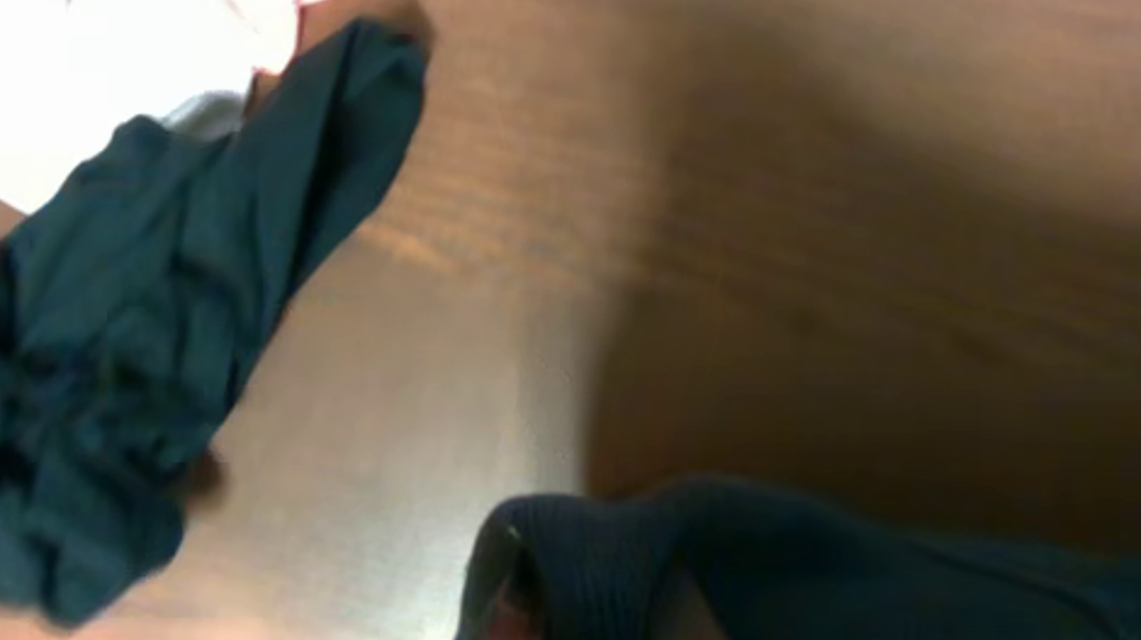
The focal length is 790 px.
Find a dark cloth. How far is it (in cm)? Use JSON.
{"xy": [117, 302], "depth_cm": 33.7}
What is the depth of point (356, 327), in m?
0.39
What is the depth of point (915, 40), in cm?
39.4
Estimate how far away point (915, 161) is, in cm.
38.7
